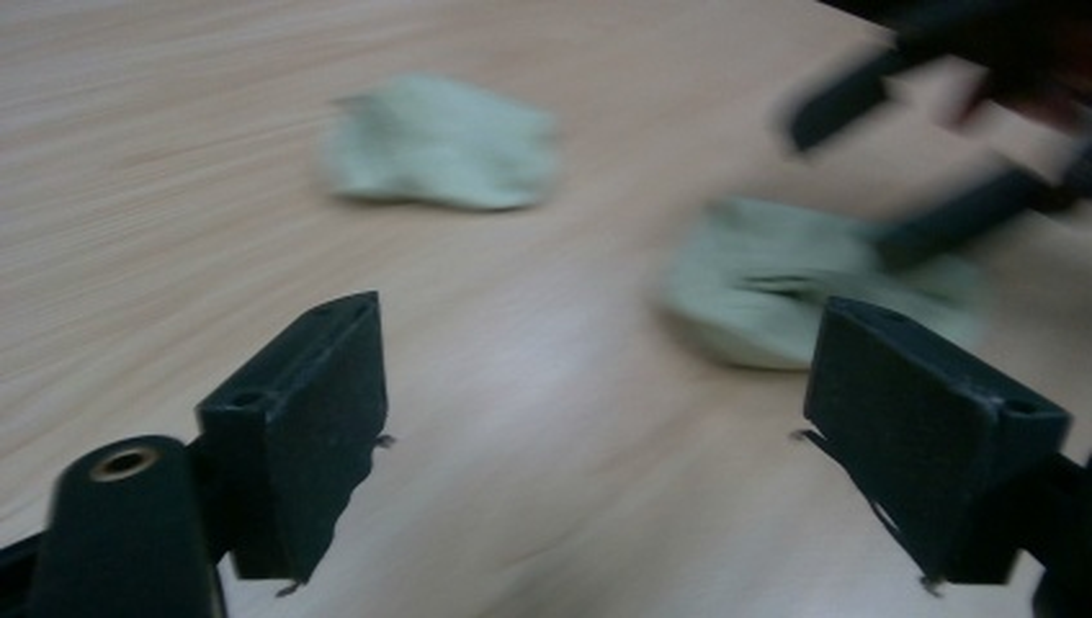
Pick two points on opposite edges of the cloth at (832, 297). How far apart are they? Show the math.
Actual size ≈ 12.8 cm
Opposite edges: (671, 267), (980, 326)
Size in the image = √((980 − 671)² + (326 − 267)²) = 315 px
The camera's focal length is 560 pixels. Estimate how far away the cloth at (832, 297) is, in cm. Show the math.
Distance from the camera = focal length × actual size / size in the image = 560 × 12.8 / 315 = 22.8 cm
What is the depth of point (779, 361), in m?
0.193
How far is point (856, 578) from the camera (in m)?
0.148
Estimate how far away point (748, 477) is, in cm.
16.5
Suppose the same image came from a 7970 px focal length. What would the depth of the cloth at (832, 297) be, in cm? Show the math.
Distance from the camera = focal length × actual size / size in the image = 7970 × 12.8 / 315 = 323.9 cm
